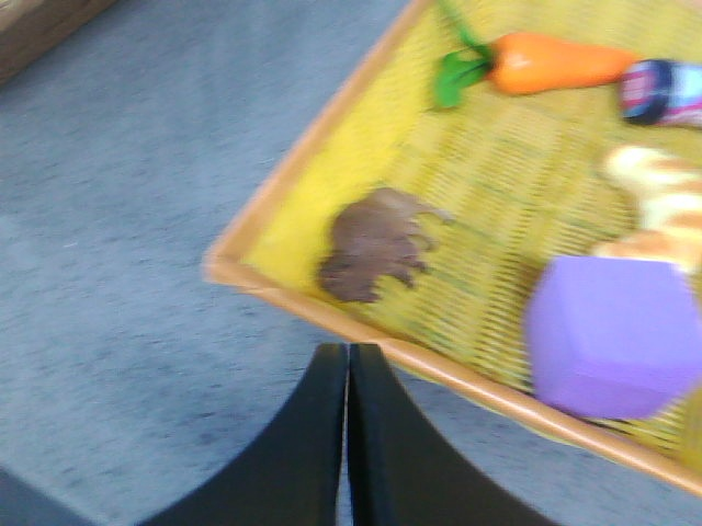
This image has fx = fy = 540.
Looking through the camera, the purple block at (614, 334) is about 24.3cm away.
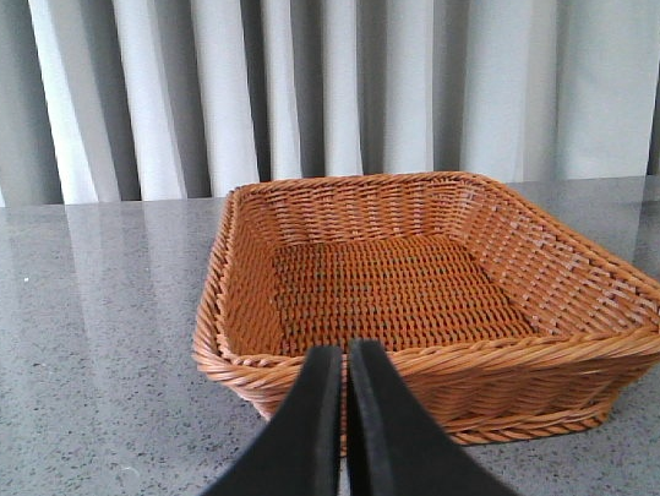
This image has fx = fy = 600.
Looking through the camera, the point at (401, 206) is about 56.1cm away.
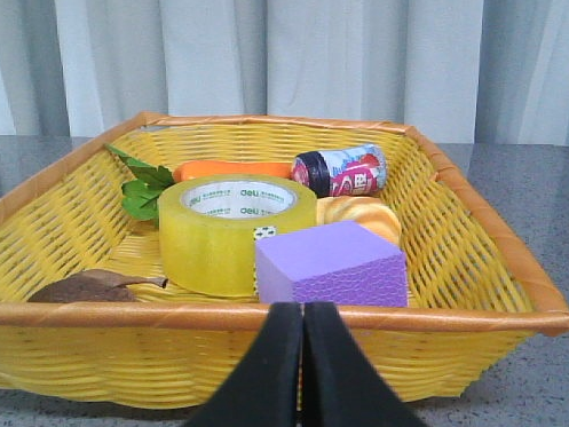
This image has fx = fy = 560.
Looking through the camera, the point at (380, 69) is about 72.0cm away.
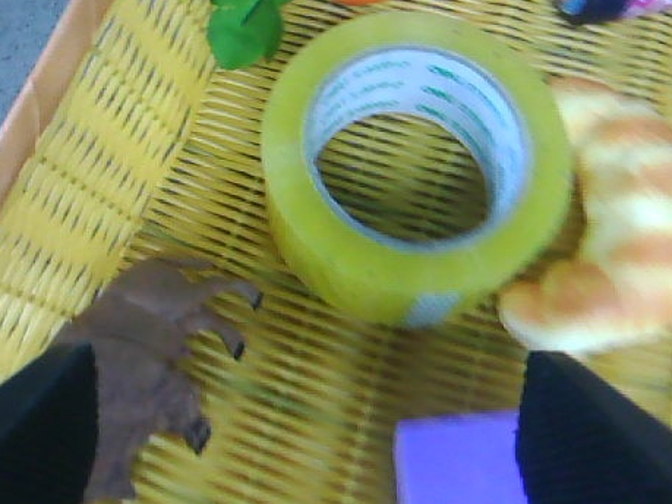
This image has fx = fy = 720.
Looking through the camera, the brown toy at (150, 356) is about 24.2cm away.
